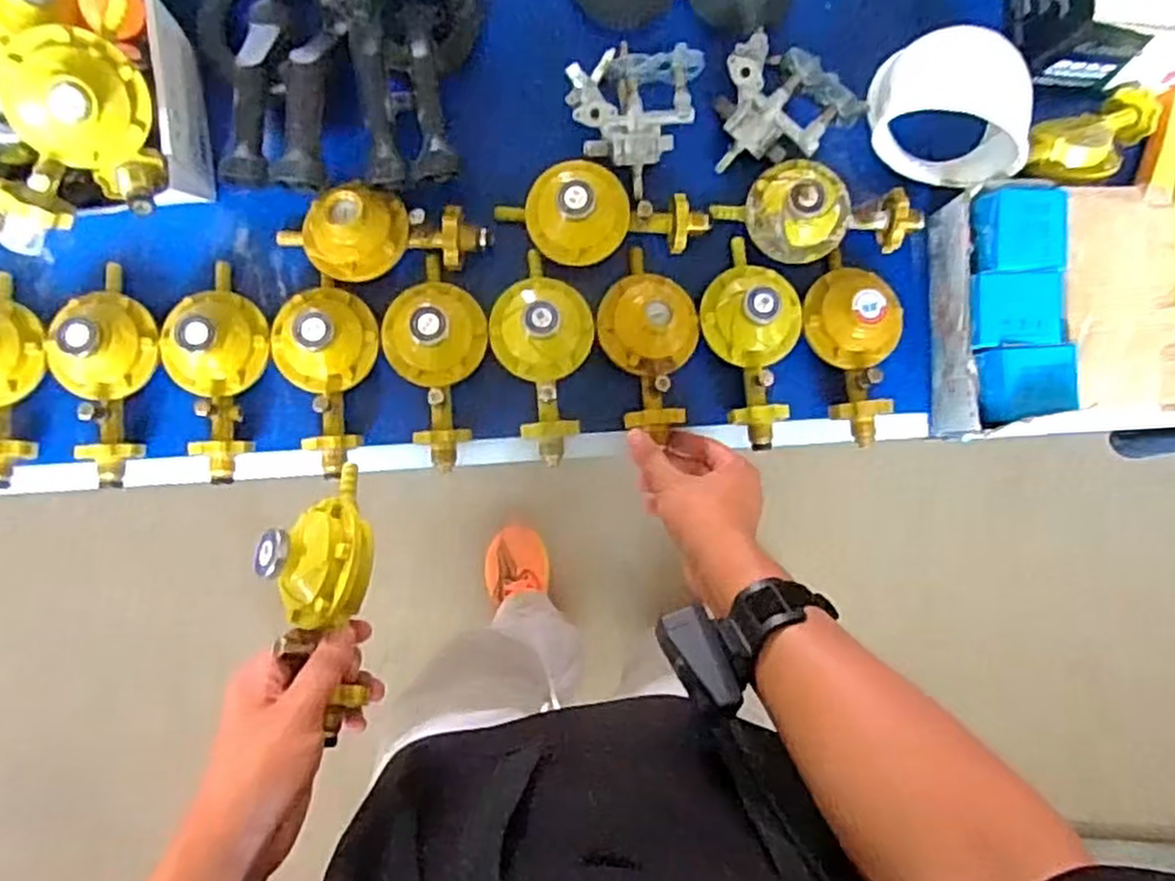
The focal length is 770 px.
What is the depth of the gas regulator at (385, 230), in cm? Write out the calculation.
Edge pixels: (309, 207), (484, 248)
Real size ~ 14.5 cm
Size in the image = sqrt((484 - 309)**2 + (248 - 207)**2) = 180 px
Distance from the camera = focal length * real size / size in the image = 770 * 14.5 / 180 = 62.0 cm
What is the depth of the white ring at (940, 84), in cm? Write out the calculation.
Edge pixels: (867, 105), (1033, 105)
Real size ~ 13.9 cm
Size in the image = 1033 - 867 = 166 px
Distance from the camera = focal length * real size / size in the image = 770 * 13.9 / 166 = 64.5 cm
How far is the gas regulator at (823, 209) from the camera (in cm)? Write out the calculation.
Edge pixels: (713, 218), (906, 193)
Real size ~ 16.0 cm
Size in the image = sqrt((906 - 713)**2 + (218 - 193)**2) = 195 px
Distance from the camera = focal length * real size / size in the image = 770 * 16.0 / 195 = 63.2 cm
